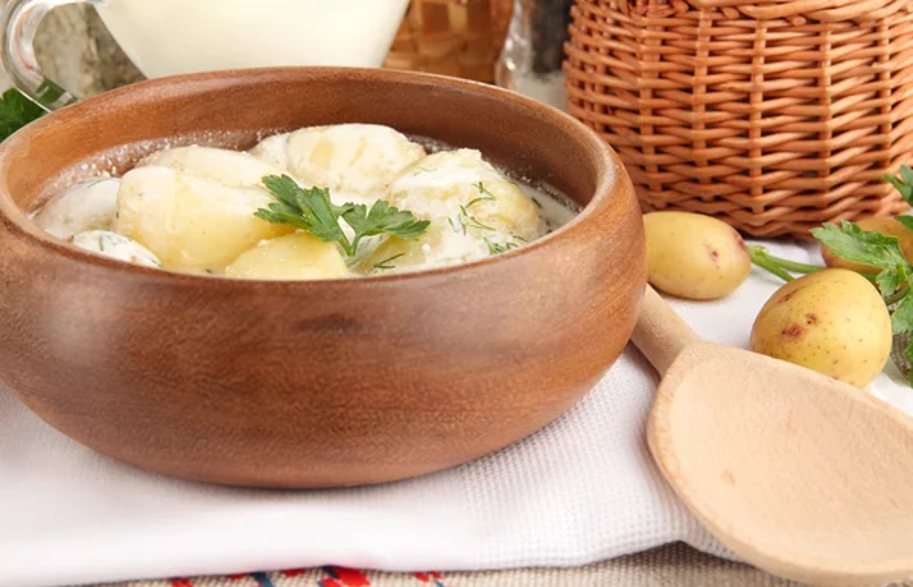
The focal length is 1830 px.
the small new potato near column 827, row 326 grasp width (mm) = 41
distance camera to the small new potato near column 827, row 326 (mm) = 562
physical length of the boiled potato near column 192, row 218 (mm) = 50
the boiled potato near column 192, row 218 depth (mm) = 520
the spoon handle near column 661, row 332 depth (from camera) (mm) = 560
